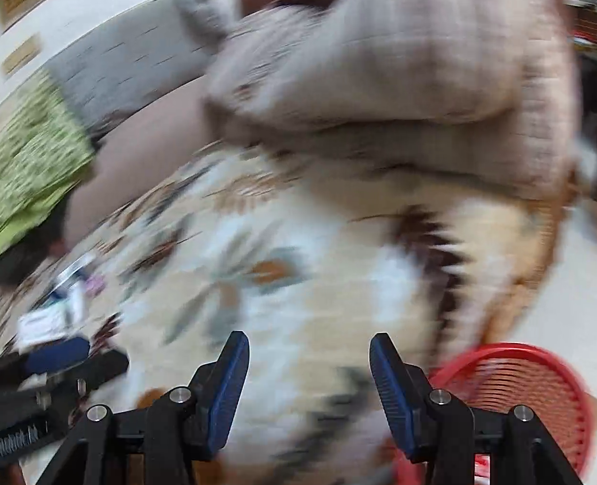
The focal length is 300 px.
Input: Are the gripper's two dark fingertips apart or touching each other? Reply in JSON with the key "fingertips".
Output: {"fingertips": "apart"}
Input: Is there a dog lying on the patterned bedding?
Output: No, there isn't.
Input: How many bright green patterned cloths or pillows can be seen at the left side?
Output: One.
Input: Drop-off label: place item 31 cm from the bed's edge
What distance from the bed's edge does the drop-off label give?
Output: 31 cm
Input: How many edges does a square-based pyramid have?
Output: A square-based pyramid has eight edges.
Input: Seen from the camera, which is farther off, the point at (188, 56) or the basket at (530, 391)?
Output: The point at (188, 56).
